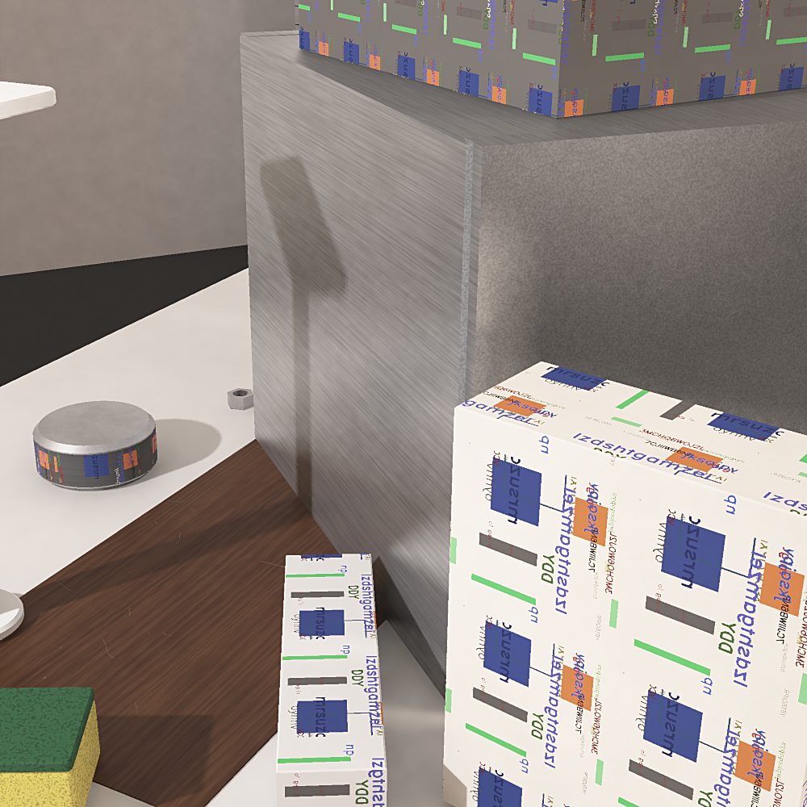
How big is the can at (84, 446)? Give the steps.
Physical size ≈ 8.2 cm
Opposite edges: (35, 450), (155, 441)
Size in the image = √((155 − 35)² + (450 − 441)²) = 120 px
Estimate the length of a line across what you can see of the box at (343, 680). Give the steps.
Physical size ≈ 4.8 cm
Opposite edges: (280, 680), (379, 680)
Size in the image = 379 − 280 = 99 px
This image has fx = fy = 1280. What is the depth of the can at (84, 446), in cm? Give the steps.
Depth = focal length × physical size ÷ size in the image = 1280 × 8.2 ÷ 120 = 87.5 cm
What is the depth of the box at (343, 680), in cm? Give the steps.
Depth = focal length × physical size ÷ size in the image = 1280 × 4.8 ÷ 99 = 62.1 cm
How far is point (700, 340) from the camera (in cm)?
63.5
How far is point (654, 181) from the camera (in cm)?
59.0
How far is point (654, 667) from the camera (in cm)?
50.4
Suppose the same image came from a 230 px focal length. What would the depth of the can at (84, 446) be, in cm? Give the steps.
Depth = focal length × physical size ÷ size in the image = 230 × 8.2 ÷ 120 = 15.7 cm
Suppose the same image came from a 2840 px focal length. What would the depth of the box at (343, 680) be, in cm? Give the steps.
Depth = focal length × physical size ÷ size in the image = 2840 × 4.8 ÷ 99 = 137.7 cm
